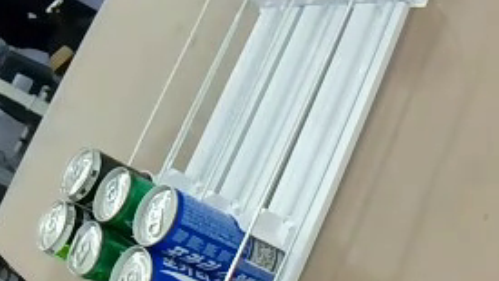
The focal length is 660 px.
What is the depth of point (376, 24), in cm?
62.2
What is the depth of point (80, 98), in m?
1.066
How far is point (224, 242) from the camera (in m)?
0.527
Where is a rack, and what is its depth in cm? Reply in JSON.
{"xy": [262, 145], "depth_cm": 67.1}
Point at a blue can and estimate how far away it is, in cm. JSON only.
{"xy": [178, 227], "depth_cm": 50.4}
